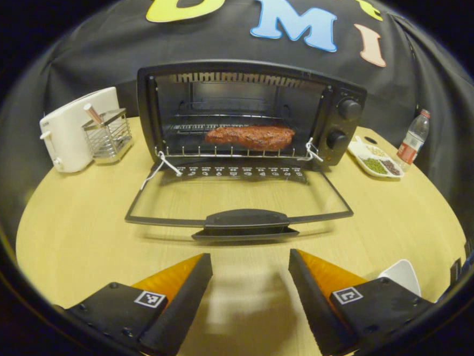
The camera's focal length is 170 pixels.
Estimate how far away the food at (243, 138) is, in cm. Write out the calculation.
True size ≈ 12.5 cm
Opposite edges: (205, 138), (291, 138)
Apparent size = 291 − 205 = 86 px
Distance = focal length × true size ÷ apparent size = 170 × 12.5 ÷ 86 = 24.7 cm
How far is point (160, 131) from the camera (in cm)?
24.9
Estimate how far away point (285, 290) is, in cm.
14.6
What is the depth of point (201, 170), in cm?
28.1
